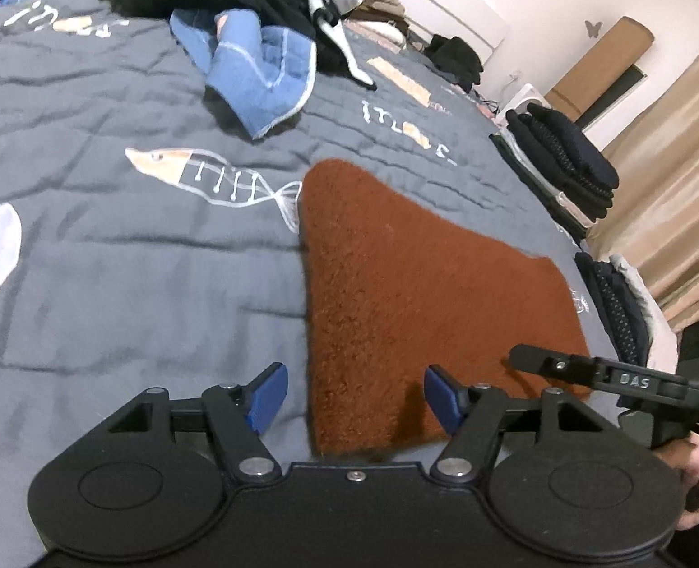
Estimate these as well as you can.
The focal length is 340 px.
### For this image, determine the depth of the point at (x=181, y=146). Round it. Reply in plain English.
Looks like 8 inches.

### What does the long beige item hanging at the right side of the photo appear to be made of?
Draped fabric

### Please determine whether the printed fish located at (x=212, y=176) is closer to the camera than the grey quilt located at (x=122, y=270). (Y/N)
N.

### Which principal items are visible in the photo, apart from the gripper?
The photo shows a rust-brown fuzzy textile, a grey patterned bedspread, blue denim, stacks of folded dark clothing, a beige curtain and a brown cardboard-like box.

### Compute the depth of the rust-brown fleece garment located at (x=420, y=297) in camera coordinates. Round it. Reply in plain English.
Estimated at 8 inches.

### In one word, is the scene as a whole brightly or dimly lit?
Brightly

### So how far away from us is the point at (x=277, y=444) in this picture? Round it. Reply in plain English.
The camera is 6 inches from the point at (x=277, y=444).

